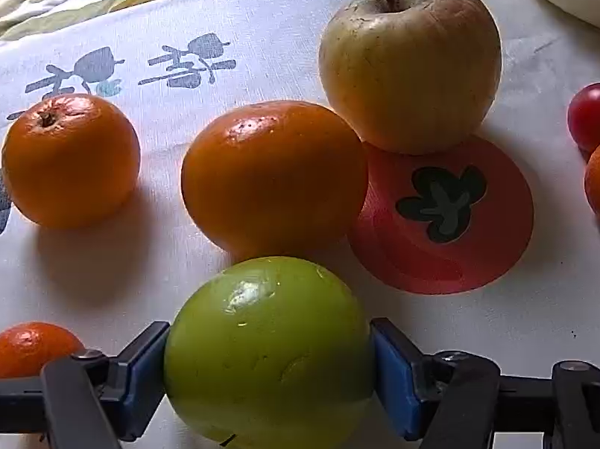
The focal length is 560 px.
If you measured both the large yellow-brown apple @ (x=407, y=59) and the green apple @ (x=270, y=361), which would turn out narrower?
green apple

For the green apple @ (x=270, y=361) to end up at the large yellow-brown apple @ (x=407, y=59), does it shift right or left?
right

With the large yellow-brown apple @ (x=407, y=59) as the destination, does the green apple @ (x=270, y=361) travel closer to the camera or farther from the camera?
farther

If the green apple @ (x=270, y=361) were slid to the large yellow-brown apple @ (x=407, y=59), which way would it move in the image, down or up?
up

